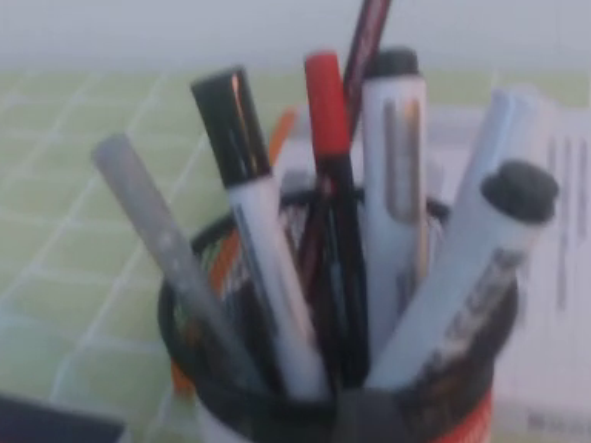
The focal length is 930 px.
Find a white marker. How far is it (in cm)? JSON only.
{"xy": [497, 229], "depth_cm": 19.3}
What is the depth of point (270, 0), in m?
0.551
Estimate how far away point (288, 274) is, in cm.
26.1
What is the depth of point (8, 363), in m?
0.394
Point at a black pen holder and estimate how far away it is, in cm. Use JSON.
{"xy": [268, 442], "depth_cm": 23.4}
